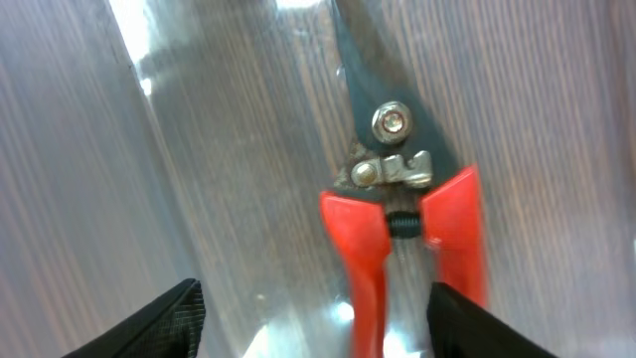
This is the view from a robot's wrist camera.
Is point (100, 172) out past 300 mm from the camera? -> No
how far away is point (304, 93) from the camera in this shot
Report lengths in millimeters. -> 117 mm
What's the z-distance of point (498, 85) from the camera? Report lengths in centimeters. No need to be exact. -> 11 cm
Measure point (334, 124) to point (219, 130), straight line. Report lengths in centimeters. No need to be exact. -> 4 cm
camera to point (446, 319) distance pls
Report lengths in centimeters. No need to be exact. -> 8 cm
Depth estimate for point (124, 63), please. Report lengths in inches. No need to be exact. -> 5 in
